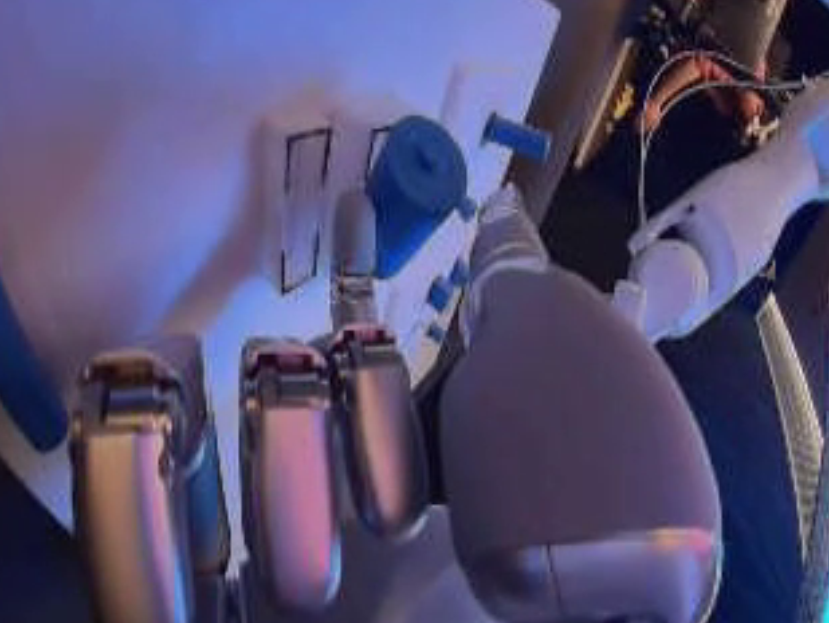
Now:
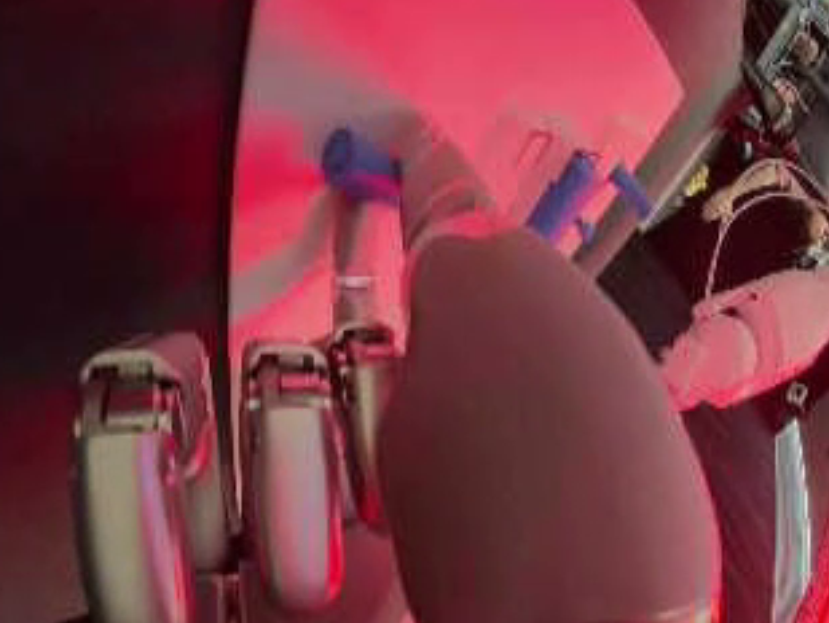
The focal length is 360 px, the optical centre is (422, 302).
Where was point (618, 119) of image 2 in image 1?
[464, 69]
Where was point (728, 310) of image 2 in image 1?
[667, 232]
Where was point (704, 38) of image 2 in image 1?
out of view
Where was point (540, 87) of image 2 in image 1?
[289, 82]
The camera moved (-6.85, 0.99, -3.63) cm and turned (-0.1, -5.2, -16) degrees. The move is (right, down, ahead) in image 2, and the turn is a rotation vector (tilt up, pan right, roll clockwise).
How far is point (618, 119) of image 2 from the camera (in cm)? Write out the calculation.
In image 1: (464, 69)
Lens distortion: too large to triangulate
Estimated depth: about 21.9 cm
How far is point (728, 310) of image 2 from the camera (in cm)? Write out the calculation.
In image 1: (667, 232)
Lens distortion: too large to triangulate
Estimated depth: about 36.3 cm
